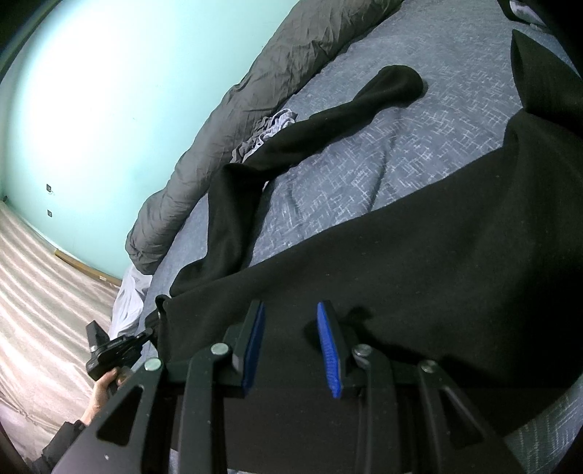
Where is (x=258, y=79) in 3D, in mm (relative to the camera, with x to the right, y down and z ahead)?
(-118, -609, 623)

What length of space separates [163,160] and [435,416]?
136.2 cm

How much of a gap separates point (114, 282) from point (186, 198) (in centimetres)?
149.2

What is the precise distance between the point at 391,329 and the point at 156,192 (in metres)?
1.358

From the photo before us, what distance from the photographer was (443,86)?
161mm

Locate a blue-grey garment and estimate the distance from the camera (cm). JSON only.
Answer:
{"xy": [269, 127], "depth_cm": 60.4}

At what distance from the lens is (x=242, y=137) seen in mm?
718

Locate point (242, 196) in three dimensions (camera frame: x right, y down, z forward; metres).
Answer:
(-0.076, -0.084, 0.334)

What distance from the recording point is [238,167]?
33.2 centimetres

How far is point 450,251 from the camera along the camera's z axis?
0.365 ft

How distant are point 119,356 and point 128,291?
3.651 feet

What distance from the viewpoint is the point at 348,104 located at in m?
0.230

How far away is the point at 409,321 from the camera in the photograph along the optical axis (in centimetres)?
11.0

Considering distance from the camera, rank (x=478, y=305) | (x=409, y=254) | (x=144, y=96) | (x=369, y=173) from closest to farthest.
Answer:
(x=478, y=305), (x=409, y=254), (x=369, y=173), (x=144, y=96)

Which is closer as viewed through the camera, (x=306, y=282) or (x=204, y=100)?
(x=306, y=282)

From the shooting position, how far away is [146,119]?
848 millimetres

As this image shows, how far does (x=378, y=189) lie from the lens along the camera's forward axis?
0.625 feet

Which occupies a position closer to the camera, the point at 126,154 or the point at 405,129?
the point at 405,129
